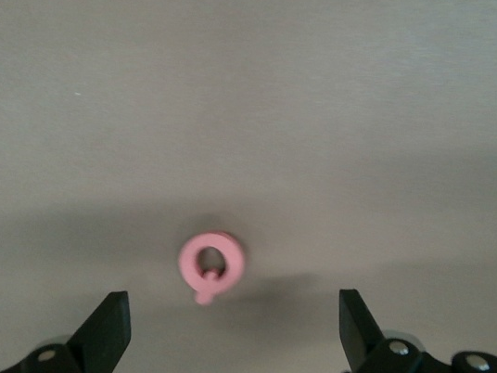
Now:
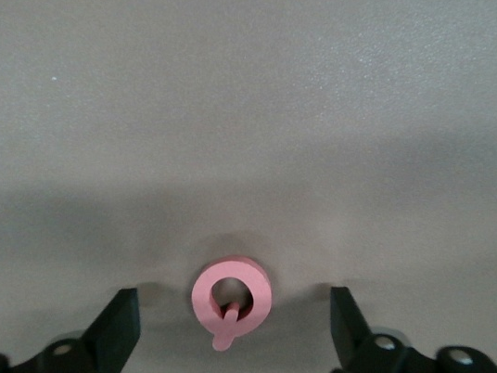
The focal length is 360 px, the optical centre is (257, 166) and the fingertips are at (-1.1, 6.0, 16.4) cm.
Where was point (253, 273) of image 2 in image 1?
[229, 244]
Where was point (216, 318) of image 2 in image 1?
[199, 279]
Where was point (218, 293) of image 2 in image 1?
[201, 259]
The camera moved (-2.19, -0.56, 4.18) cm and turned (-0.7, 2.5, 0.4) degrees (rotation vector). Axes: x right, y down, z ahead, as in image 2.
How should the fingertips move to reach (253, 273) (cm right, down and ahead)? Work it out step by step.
Same point in image 1: (229, 244)
Lens distortion: small
Corrected for the turn = (229, 244) rotated by (0.7, -2.5, -0.4) degrees = (214, 240)
Shift in x = 214 − 253 = -39 px
Pixels from centre = 214 − 257 = -43 px
Depth = (focal length × move right − pixels from centre × move ahead) ÷ shift = (360 × (-2.19) − (-43) × 4.18) ÷ (-39) = (-788.4 − (-179.74)) ÷ (-39) = -608.66 ÷ (-39) = 15.6 cm
Right of the camera = (x − centre x) × depth ÷ focal length = (253 − 257) × 15.6 ÷ 360 = -0.2 cm
Down from the camera = (y − centre y) × depth ÷ focal length = (273 − 166) × 15.6 ÷ 360 = 4.6 cm
From the fingertips = (right, down, depth) − fingertips = (-0.2, 4.6, 15.6) − (-1.1, 6.0, 16.4) = (0.9, -1.4, -0.8) cm
Between the fingers? maybe
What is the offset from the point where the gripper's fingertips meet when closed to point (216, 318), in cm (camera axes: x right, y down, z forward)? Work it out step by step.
Same point in image 1: (199, 279)
Lens distortion: small
Corrected for the turn = (199, 279) rotated by (0.7, -2.5, -0.4) degrees = (184, 276)
Shift in y = 276 − 318 = -42 px
Pixels from centre = 276 − 166 = 110 px
Depth = (focal length × move down − pixels from centre × move ahead) ÷ shift = (360 × (-0.56) − 110 × 4.18) ÷ (-42) = (-201.6 − 459.8) ÷ (-42) = -661.4 ÷ (-42) = 15.7 cm
Right of the camera = (x − centre x) × depth ÷ focal length = (216 − 257) × 15.7 ÷ 360 = -1.8 cm
Down from the camera = (y − centre y) × depth ÷ focal length = (318 − 166) × 15.7 ÷ 360 = 6.6 cm
From the fingertips = (right, down, depth) − fingertips = (-1.8, 6.6, 15.7) − (-1.1, 6.0, 16.4) = (-0.7, 0.6, -0.7) cm
Between the fingers? yes
